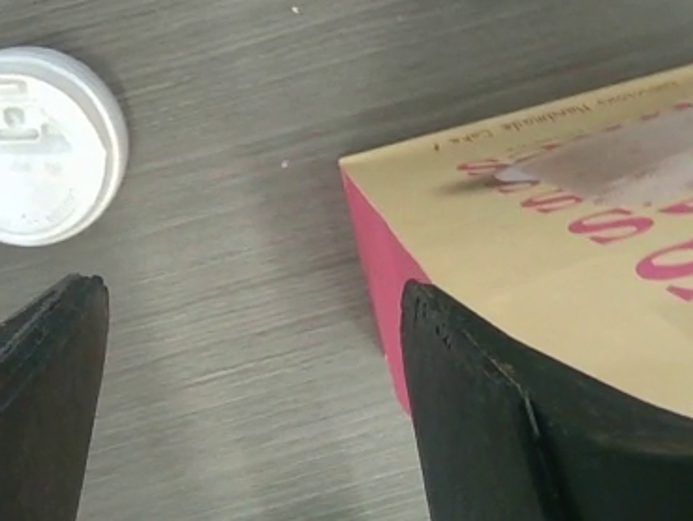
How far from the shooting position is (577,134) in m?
0.31

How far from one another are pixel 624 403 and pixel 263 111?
28.2 centimetres

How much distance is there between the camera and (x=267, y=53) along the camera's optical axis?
0.34 m

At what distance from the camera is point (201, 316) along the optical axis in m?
0.37

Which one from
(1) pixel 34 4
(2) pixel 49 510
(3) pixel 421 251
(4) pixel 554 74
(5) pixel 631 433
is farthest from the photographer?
(4) pixel 554 74

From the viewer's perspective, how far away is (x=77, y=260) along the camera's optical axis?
35.4 centimetres

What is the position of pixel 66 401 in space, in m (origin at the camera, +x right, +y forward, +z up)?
(-0.045, 0.117, -0.023)

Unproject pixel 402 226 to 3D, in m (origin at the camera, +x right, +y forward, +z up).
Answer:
(0.018, 0.251, 0.012)

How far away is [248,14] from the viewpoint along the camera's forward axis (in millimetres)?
333

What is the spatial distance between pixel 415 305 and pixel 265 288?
241 mm

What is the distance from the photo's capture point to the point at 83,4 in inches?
12.60

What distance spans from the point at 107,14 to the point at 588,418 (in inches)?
12.01

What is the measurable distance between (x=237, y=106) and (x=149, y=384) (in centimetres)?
15.0

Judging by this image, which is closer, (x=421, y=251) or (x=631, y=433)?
(x=631, y=433)

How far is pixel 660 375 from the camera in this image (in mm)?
143

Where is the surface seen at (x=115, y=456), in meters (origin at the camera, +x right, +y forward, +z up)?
(-0.122, 0.387, -0.103)

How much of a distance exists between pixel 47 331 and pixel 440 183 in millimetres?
204

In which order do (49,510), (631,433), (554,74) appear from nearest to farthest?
1. (631,433)
2. (49,510)
3. (554,74)

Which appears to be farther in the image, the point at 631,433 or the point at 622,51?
the point at 622,51

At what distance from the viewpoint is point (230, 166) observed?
0.35 metres

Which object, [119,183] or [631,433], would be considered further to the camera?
[119,183]

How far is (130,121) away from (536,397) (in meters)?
0.29

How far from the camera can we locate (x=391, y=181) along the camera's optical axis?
31.0 centimetres
